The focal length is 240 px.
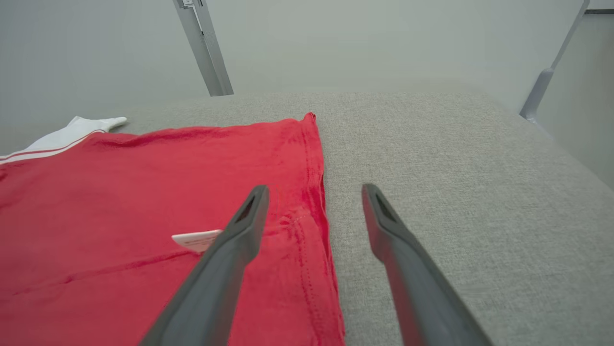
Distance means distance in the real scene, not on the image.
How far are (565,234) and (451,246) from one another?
0.09 metres

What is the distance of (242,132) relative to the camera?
280 mm

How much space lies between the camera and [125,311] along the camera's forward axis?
147 mm

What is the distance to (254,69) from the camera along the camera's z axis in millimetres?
660

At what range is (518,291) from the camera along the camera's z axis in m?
0.15

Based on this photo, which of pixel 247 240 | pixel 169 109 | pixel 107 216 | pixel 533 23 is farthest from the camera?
pixel 533 23

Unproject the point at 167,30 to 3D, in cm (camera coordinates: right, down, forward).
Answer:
(-35.8, -36.6, 59.4)

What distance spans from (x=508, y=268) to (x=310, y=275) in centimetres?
13.5

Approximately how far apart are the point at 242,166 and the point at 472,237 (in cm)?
20.5

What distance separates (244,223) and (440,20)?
739mm

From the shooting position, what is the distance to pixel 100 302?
151mm

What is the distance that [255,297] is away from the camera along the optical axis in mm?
144

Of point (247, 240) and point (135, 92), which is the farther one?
point (135, 92)

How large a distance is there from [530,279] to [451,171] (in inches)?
4.01

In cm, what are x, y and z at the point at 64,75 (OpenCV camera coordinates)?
(-70.9, -28.5, 65.7)

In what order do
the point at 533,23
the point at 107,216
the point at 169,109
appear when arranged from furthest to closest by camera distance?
1. the point at 533,23
2. the point at 169,109
3. the point at 107,216

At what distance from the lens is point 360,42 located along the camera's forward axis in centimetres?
61.8

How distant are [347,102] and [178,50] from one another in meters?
0.55

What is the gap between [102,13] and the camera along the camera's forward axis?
22.05 inches

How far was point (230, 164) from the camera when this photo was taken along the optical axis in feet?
0.80

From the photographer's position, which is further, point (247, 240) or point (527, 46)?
point (527, 46)

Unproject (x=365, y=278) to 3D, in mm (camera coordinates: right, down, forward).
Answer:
(39, 70, 158)

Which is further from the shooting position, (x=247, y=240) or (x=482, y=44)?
(x=482, y=44)
